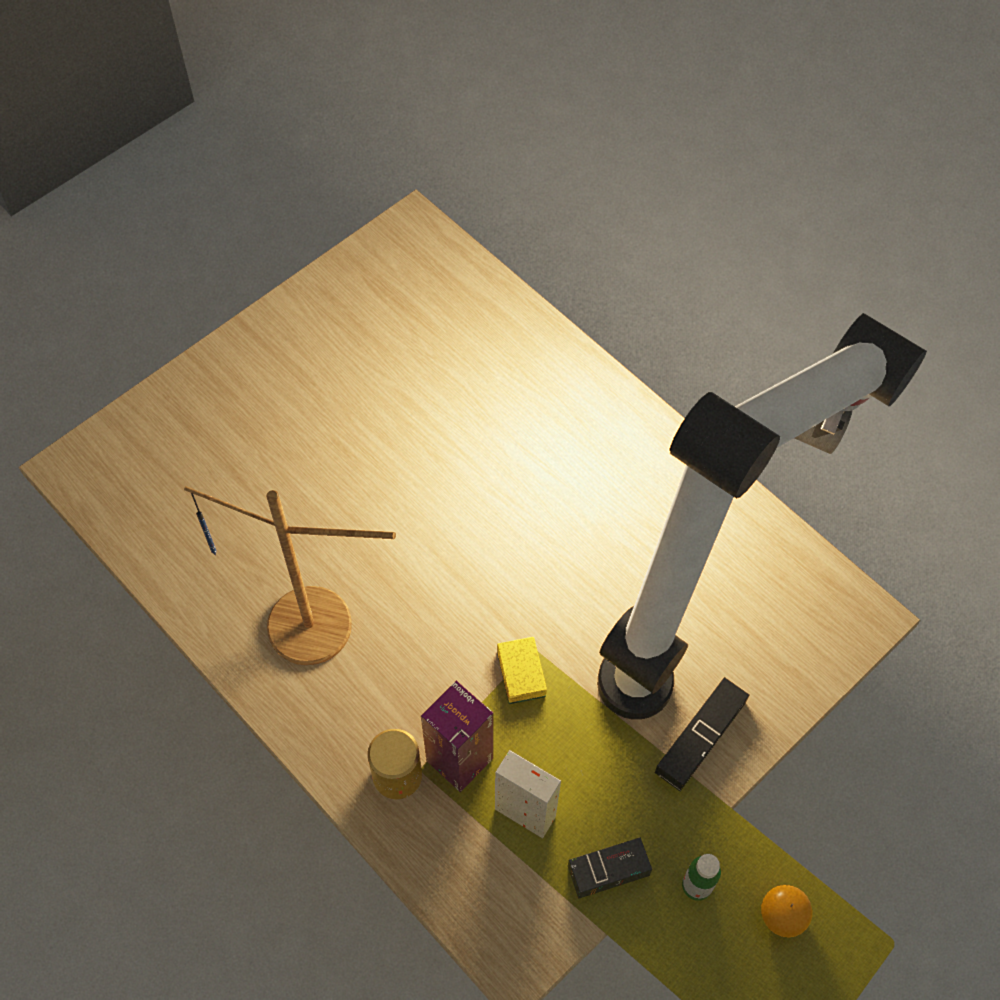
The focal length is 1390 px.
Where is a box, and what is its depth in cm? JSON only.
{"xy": [609, 867], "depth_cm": 197.0}
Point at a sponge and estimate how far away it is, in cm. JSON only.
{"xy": [521, 670], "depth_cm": 212.2}
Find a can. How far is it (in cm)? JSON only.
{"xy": [395, 763], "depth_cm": 196.8}
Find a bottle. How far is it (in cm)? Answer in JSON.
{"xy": [701, 877], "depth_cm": 190.4}
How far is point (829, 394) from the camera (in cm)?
172.3
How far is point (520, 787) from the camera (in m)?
1.882
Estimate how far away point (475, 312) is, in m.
2.479
